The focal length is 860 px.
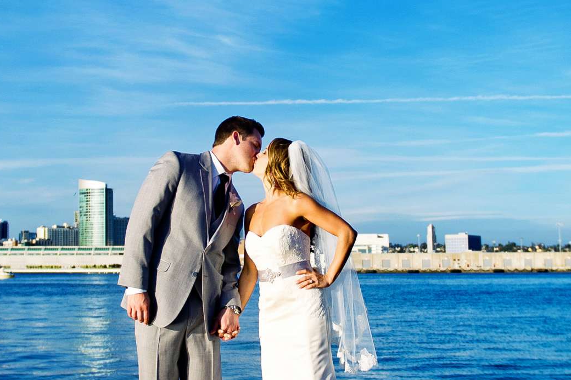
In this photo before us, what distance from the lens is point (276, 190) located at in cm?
457

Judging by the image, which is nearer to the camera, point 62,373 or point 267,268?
point 267,268

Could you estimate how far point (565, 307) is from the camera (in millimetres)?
54636

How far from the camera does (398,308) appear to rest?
51.8 metres

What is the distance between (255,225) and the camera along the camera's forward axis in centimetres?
466

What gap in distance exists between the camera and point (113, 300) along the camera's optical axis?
199 ft

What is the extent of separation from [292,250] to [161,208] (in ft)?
2.34

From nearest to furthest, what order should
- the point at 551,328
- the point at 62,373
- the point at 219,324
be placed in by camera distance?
the point at 219,324 < the point at 62,373 < the point at 551,328

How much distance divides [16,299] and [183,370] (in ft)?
199

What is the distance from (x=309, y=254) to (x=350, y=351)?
783mm

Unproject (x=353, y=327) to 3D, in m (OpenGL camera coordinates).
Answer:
(0.40, -0.80, -5.05)

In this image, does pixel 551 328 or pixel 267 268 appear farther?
pixel 551 328

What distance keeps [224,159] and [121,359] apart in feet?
63.1

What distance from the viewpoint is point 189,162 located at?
4497mm

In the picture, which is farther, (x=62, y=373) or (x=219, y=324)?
(x=62, y=373)

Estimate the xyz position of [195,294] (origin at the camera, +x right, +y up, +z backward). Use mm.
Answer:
(-463, -537, -4433)

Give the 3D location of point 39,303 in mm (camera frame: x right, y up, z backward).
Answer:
(-16002, -7387, -56288)

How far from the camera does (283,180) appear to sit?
179 inches

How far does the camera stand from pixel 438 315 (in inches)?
1773

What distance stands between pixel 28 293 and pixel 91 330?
4203 centimetres

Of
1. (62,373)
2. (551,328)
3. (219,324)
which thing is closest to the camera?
(219,324)

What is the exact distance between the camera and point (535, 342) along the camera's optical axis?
2969 cm

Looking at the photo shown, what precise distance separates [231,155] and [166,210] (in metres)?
0.45
